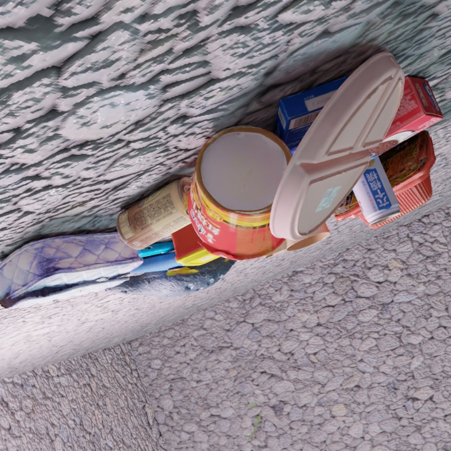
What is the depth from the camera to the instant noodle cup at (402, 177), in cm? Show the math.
Opposite edges: (335, 217), (435, 160)
Actual size across the view: about 19.5 cm
Size in pixels = sqrt((435 - 335)^2 + (217 - 160)^2) = 115 px
Focal length: about 570 px
Distance from the camera = focal length * actual size / size in pixels = 570 * 19.5 / 115 = 96.7 cm
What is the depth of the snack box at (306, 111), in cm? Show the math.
Opposite edges: (346, 77), (292, 151)
Actual size across the view: about 10.7 cm
Size in pixels = sqrt((346 - 292)^2 + (151 - 77)^2) = 92 px
Distance from the camera = focal length * actual size / size in pixels = 570 * 10.7 / 92 = 66.3 cm
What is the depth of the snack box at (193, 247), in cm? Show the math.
Opposite edges: (174, 232), (202, 264)
Actual size across the view: about 7.0 cm
Size in pixels = sqrt((202 - 174)^2 + (264 - 232)^2) = 43 px
Distance from the camera = focal length * actual size / size in pixels = 570 * 7.0 / 43 = 92.8 cm
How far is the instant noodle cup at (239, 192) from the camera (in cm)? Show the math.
Opposite edges: (239, 126), (239, 260)
Actual size across the view: about 15.4 cm
Size in pixels = 260 - 126 = 134 px
Distance from the camera = focal length * actual size / size in pixels = 570 * 15.4 / 134 = 65.5 cm
